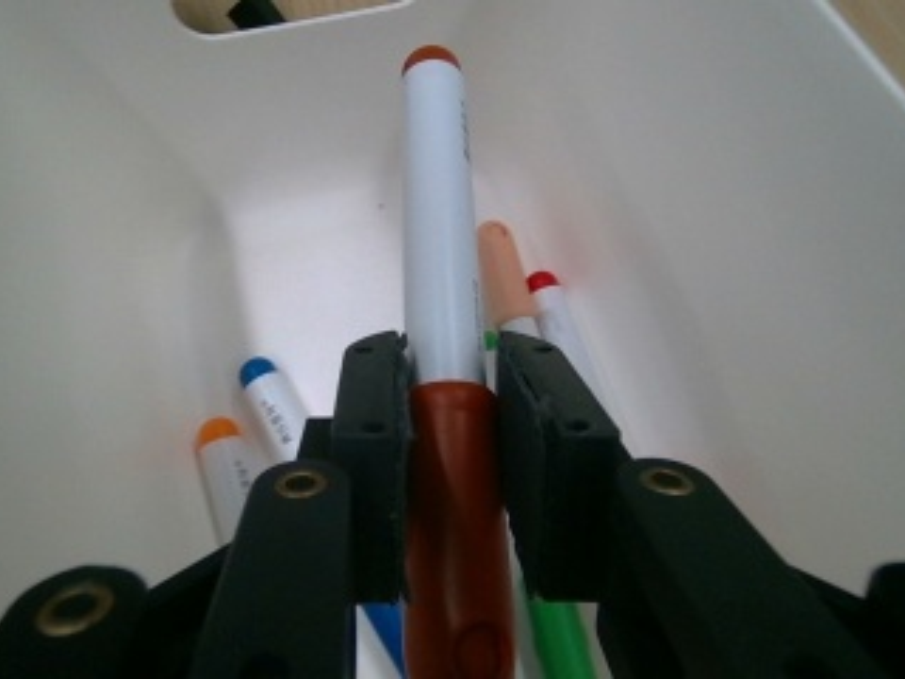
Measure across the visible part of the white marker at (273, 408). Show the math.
Physical span: about 1.7 cm
Opposite edges: (256, 417), (299, 396)
Apparent span = sqrt((299 - 256)^2 + (417 - 396)^2) = 48 px
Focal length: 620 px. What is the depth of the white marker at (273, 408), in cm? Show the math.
Depth = focal length * physical span / apparent span = 620 * 1.7 / 48 = 22.0 cm
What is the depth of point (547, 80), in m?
0.218
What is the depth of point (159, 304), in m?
0.232
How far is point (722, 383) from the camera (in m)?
0.189
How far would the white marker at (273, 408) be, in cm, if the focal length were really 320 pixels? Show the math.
Depth = focal length * physical span / apparent span = 320 * 1.7 / 48 = 11.3 cm
